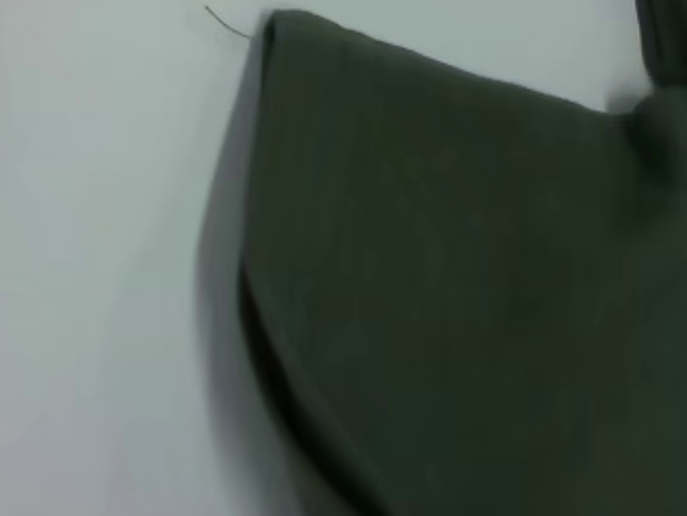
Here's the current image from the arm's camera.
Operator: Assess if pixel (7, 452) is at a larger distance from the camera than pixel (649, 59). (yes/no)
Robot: No
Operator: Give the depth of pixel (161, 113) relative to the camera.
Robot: 212 millimeters
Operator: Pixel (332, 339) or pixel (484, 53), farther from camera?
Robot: Pixel (484, 53)
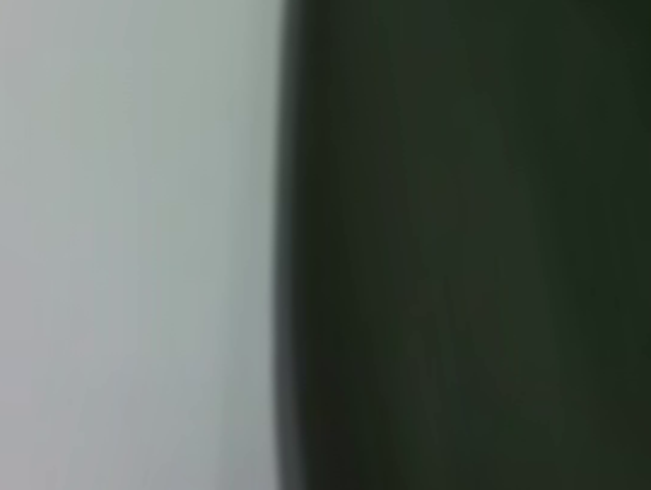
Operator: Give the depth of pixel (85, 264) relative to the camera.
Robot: 179 millimeters
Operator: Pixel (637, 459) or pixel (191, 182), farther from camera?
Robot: Pixel (637, 459)
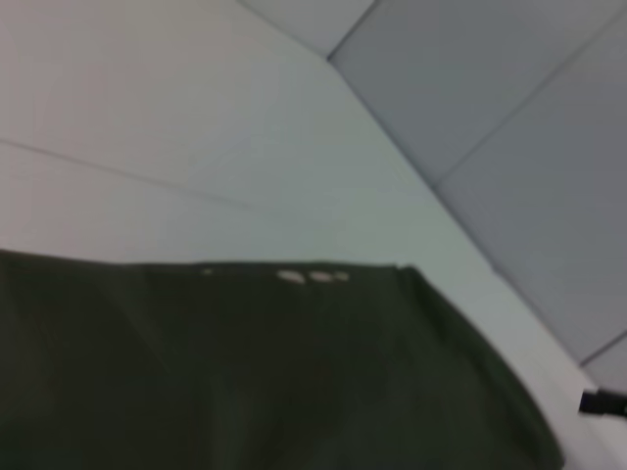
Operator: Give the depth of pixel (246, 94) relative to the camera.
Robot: 724 millimeters
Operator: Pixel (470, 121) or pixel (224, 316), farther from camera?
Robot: Pixel (470, 121)
